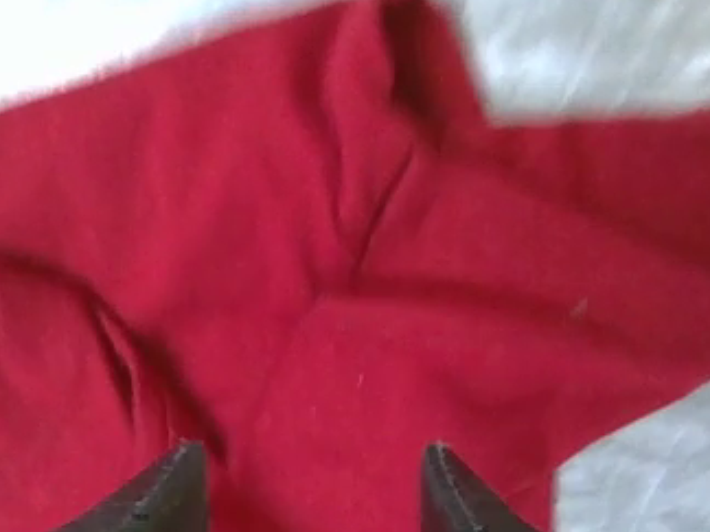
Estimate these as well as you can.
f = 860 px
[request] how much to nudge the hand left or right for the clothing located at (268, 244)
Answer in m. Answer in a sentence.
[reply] Centering the tool tip on the clothing located at (268, 244) calls for a sideways translation of 0.018 m to the left.
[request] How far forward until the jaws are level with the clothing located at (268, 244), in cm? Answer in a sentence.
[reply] For the fingertips to be even with the clothing located at (268, 244), the arm must advance 11.3 cm.
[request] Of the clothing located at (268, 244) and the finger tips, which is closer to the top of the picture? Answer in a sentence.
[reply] The clothing located at (268, 244) is closer to the top edge than the finger tips.
